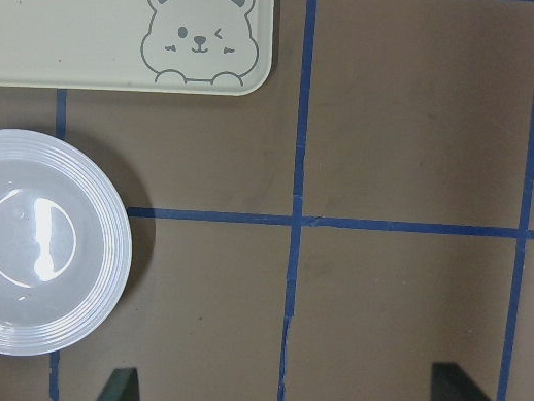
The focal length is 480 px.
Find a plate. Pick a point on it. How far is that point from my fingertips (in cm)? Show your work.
Where the fingertips would meet: at (281, 375), depth: about 16.0 cm
Plate: at (23, 238), depth: about 48.9 cm
Ahead = object depth - fingertip depth = 48.9 - 16.0 = 32.9 cm
Right of the fingertips: about -24.0 cm
Down from the fingertips: about -2.1 cm
Total distance = sqrt(ahead^2 + right^2 + down^2) = sqrt(32.9^2 + (-24.0)^2 + (-2.1)^2) = 40.8 cm
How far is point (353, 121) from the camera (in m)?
0.486
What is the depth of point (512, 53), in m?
0.480
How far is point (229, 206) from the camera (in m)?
0.495
